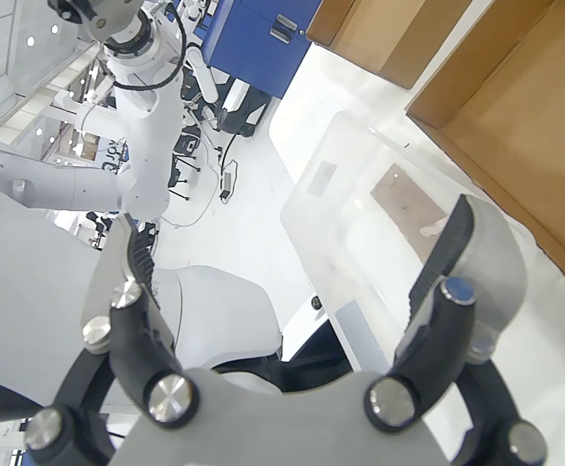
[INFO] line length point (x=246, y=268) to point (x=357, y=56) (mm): 2059
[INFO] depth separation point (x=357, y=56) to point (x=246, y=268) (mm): 1922
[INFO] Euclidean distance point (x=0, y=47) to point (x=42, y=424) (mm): 6326
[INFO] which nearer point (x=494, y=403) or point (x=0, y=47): point (x=494, y=403)
